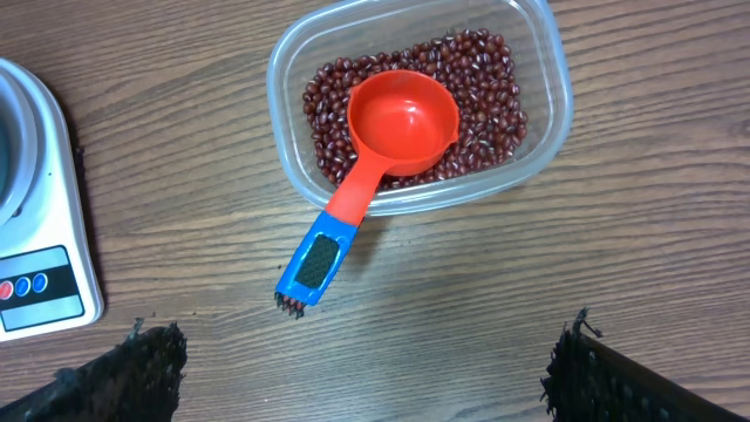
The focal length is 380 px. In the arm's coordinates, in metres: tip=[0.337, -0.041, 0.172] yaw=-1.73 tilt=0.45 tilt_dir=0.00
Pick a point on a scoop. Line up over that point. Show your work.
Scoop: at (402, 111)
Where the gripper would land: (392, 262)
Offset right in the image ~ 0.007 m
Offset up in the image ~ 0.099 m
Image right, in the arm's axes = (cos(yaw), sin(yaw)) = (cos(-1.73), sin(-1.73)) = (-0.159, -0.987)
Image up, in the arm's axes = (-sin(yaw), cos(yaw)) = (0.987, -0.159)
Move = offset right * image right + offset up * image up = 0.007 * (-0.159, -0.987) + 0.099 * (0.987, -0.159) = (0.097, -0.023) m
New position = tip + move = (0.337, -0.041) + (0.097, -0.023) = (0.434, -0.064) m
Length of the move = sqrt(0.097**2 + (-0.023)**2) = 0.100 m
Already lined up (within 0.02 m)? 0.100 >= 0.02, so no
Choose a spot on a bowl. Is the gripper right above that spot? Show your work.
Bowl: at (363, 27)
Where the gripper would land: (392, 262)
Offset right in the image ~ -0.015 m
Offset up in the image ~ 0.142 m
Image right, in the arm's axes = (cos(yaw), sin(yaw)) = (cos(-1.73), sin(-1.73)) = (-0.159, -0.987)
Image up, in the arm's axes = (-sin(yaw), cos(yaw)) = (0.987, -0.159)
Move = offset right * image right + offset up * image up = -0.015 * (-0.159, -0.987) + 0.142 * (0.987, -0.159) = (0.143, -0.008) m
New position = tip + move = (0.337, -0.041) + (0.143, -0.008) = (0.480, -0.049) m
Length of the move = sqrt(0.143**2 + (-0.008)**2) = 0.143 m
Lined up (within 0.02 m)? 0.143 >= 0.02, so no
